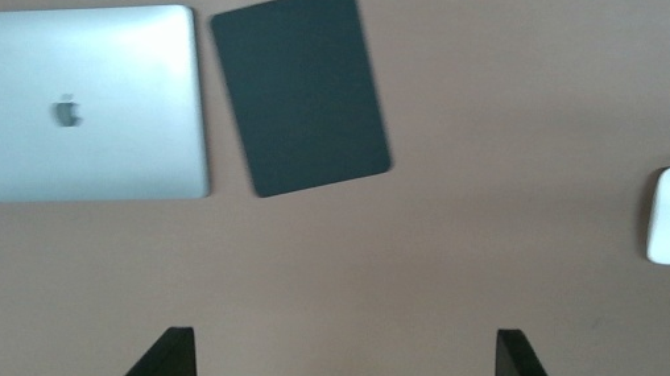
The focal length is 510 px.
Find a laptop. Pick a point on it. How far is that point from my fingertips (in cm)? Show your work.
Where the fingertips would meet: at (345, 356), depth ≈ 16.4 cm
Laptop: at (75, 103), depth ≈ 56.2 cm
Ahead = object depth - fingertip depth = 56.2 - 16.4 = 39.8 cm
Right of the fingertips ≈ -32.4 cm
Down from the fingertips ≈ -12.8 cm
Straight-line distance = √(ahead² + right² + down²) = √(39.8² + (-32.4)² + (-12.8)²) = 52.9 cm
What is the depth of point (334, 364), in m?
0.625
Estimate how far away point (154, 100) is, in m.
0.558
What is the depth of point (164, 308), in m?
0.617
